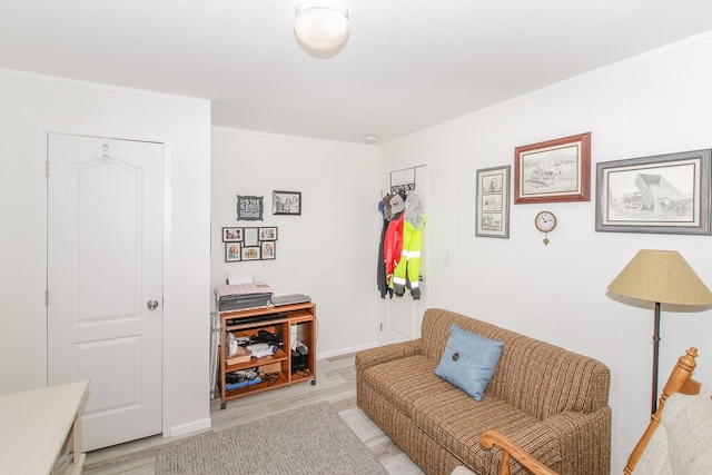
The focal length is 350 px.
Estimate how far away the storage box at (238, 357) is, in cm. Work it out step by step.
Edge pixels: (225, 360), (251, 354)
Real size ~ 25.0 cm
Apparent size = sqrt((251 - 225)**2 + (360 - 354)**2) = 27 px
Depth = focal length * real size / apparent size = 350 * 25.0 / 27 = 324.1 cm
